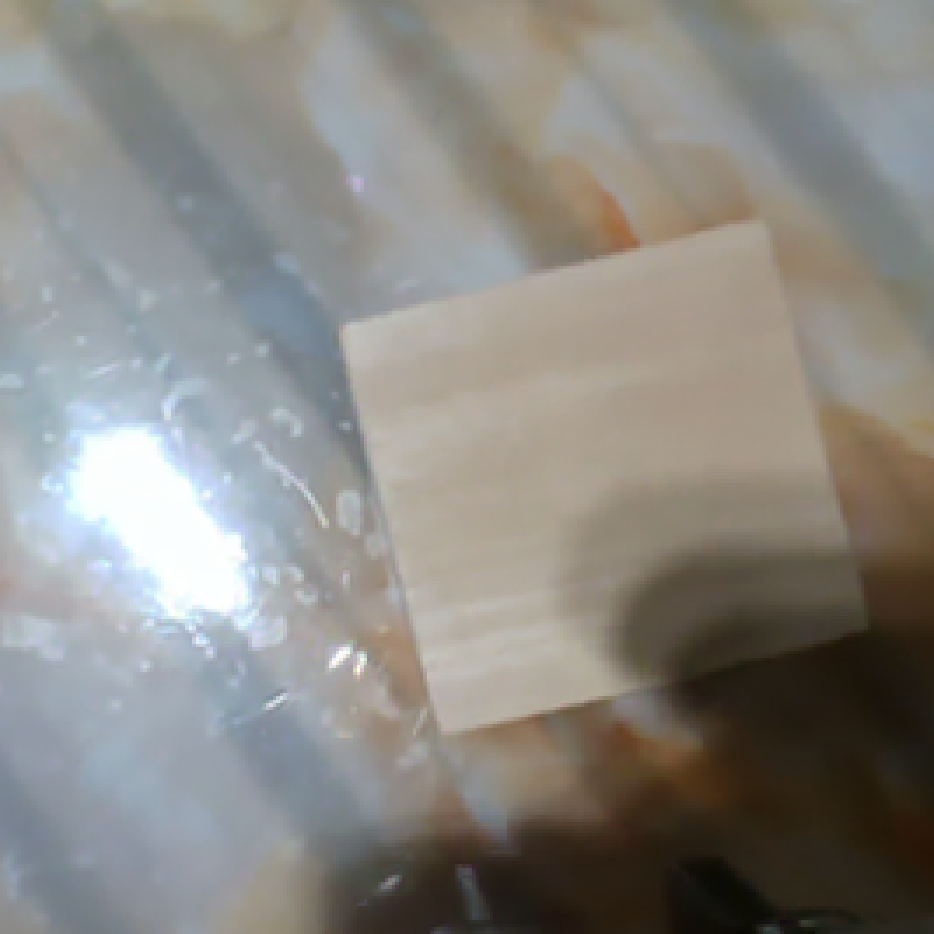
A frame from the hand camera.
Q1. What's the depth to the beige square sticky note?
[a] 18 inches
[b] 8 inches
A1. b

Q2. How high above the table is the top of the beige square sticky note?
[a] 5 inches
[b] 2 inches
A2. b

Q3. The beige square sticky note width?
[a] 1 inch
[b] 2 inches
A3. b

